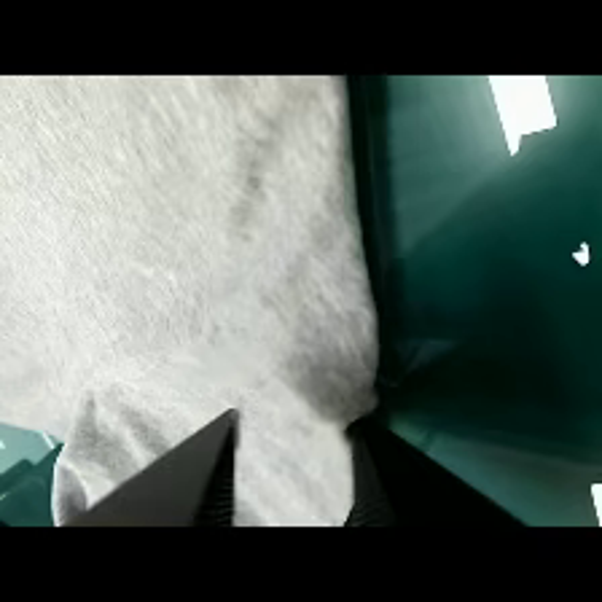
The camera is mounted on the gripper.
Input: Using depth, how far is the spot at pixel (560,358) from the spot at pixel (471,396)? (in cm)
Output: 2.2 centimeters
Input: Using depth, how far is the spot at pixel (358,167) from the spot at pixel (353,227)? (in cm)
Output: 1.3 centimeters
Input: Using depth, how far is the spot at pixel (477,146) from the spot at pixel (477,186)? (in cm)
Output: 0.8 centimeters
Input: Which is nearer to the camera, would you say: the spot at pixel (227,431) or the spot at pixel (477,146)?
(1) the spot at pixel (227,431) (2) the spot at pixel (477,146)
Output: 2
